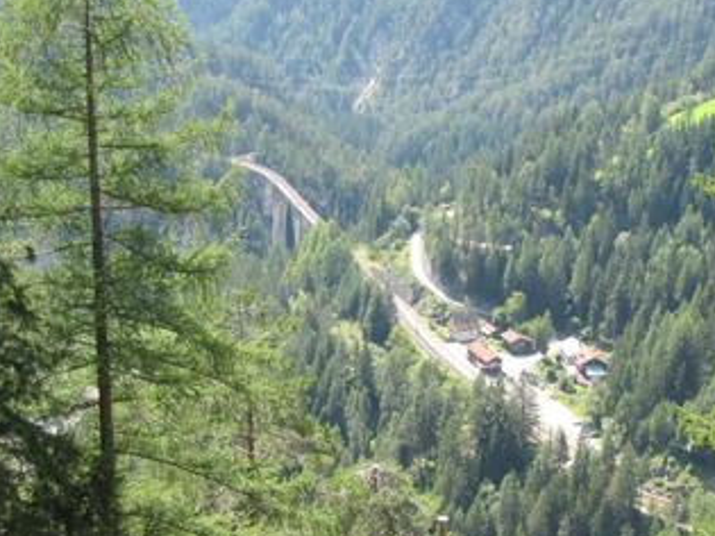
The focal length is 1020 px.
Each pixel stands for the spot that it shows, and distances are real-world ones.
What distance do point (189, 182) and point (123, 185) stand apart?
70 cm

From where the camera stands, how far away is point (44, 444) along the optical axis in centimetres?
1129

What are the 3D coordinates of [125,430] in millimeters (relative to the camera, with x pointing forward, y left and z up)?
(11966, 2666, -1895)

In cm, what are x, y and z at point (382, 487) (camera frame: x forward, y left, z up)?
(1881, -47, -410)

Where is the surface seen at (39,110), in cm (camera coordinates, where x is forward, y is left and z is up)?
(1115, 329, 162)

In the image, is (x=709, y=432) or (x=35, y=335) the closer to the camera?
(x=35, y=335)

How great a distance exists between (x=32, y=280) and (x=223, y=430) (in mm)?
4829

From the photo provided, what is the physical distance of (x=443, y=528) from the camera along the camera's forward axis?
25.7 feet

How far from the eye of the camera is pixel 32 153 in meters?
11.2

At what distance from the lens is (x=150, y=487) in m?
11.9

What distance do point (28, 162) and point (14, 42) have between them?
1.22 metres

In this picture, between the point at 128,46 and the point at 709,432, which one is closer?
the point at 128,46

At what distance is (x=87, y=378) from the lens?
38.5 feet

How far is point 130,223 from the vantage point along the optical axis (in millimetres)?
12018

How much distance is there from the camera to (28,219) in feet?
37.3

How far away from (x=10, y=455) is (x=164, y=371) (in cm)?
184

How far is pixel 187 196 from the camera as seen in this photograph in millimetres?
11590

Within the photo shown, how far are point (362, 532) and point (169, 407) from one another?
6.72 metres

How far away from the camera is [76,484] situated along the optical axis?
11492mm

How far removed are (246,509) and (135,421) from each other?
2123mm
